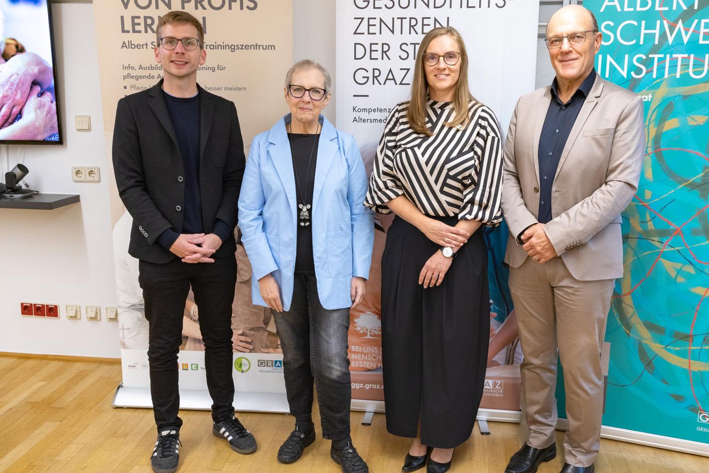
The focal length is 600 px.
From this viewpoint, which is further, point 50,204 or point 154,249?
point 50,204

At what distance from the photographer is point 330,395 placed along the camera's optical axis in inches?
95.1

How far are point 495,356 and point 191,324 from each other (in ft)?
5.00

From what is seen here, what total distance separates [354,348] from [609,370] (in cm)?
118

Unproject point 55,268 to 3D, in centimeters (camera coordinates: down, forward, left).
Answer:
(18, 351, 173)

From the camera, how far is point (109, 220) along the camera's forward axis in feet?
11.1

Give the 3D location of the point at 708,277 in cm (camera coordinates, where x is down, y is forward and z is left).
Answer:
(17, 244, -148)

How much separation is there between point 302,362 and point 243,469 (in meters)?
0.52

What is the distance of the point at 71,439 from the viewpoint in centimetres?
277

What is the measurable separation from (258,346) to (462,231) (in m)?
1.33

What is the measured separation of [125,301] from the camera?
3046mm

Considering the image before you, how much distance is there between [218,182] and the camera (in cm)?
242

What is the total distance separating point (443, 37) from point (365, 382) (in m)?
1.68

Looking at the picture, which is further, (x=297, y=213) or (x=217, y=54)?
(x=217, y=54)

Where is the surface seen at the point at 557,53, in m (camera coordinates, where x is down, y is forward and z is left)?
(-0.67, 2.14, -0.74)

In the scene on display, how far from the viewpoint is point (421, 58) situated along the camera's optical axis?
2.22 metres

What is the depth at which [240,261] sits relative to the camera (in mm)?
2948

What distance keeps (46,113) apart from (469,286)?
2459 mm

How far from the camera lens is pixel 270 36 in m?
2.72

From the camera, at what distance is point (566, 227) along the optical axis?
211 cm
